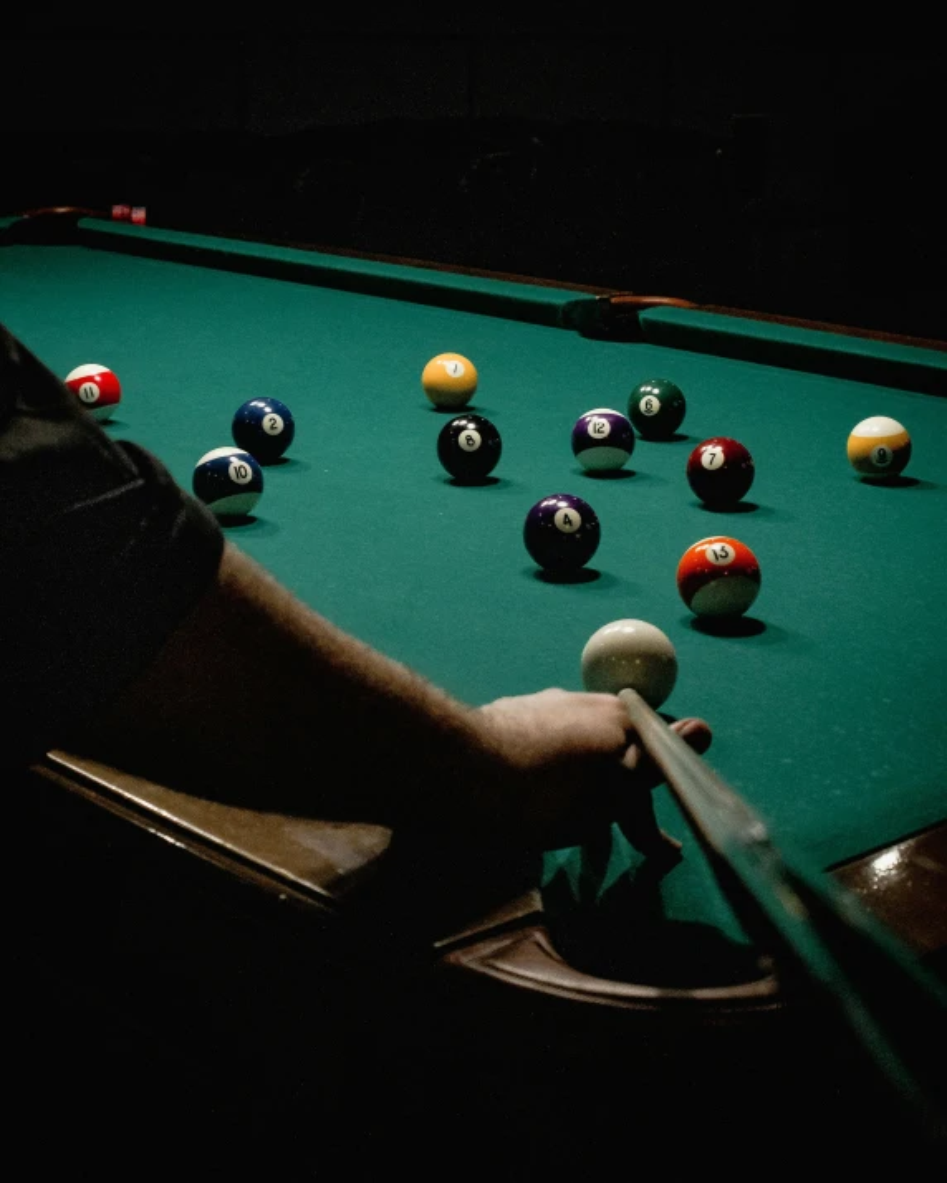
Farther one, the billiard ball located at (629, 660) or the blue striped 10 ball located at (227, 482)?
the blue striped 10 ball
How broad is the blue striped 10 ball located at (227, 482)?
0.06 m
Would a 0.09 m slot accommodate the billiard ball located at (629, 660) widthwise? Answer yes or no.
yes
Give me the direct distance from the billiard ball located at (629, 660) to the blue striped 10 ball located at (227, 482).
0.53 m
